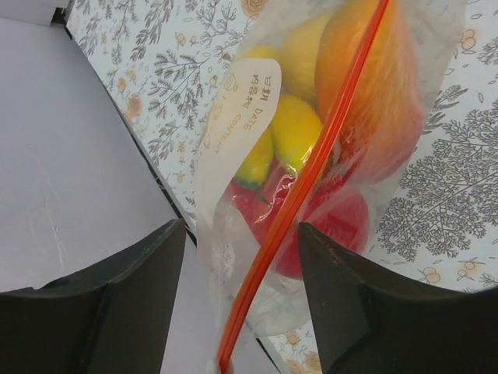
If you scatter-plot the objects' pixel coordinates on matplotlib's default y-up axes without inverting them, which of the yellow fruit located at (303, 79) or the yellow lemon located at (251, 174) is plotted higher? Return JSON.

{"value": "the yellow lemon"}

If you index the photo as a matrix with rows counted from the top, does the orange-yellow fruit located at (376, 103) sit in a later row than the yellow lemon located at (251, 174)? Return JSON.

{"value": "no"}

For a narrow frame that holds only half the photo, left or right, which half should go in so the orange-yellow fruit located at (376, 103) is included? Return JSON.

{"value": "right"}

